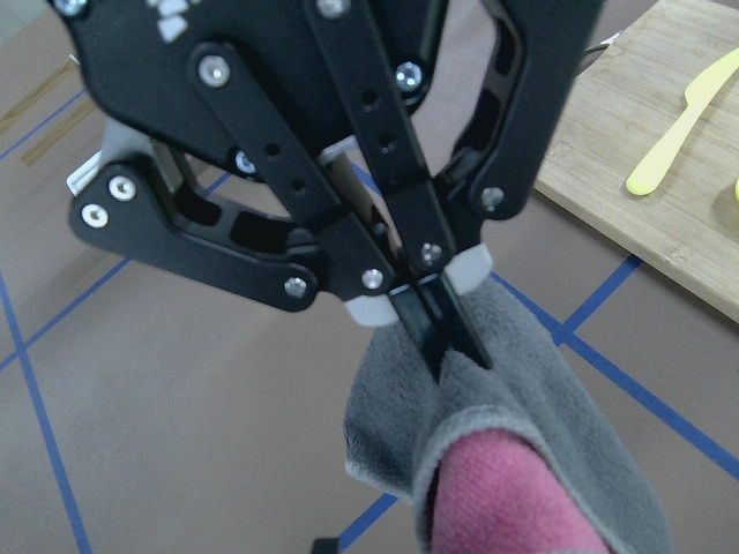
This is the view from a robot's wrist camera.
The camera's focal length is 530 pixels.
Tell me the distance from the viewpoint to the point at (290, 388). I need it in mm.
I'd say 448 mm.
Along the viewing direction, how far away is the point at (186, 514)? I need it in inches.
16.7 in from the camera.
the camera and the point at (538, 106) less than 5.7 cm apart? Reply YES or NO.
NO.
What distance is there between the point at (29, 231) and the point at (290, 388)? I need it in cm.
About 48.2 cm apart.
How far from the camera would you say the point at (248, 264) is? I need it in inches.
Close to 4.7 in.
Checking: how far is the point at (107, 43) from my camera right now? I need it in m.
It's 0.092 m away.
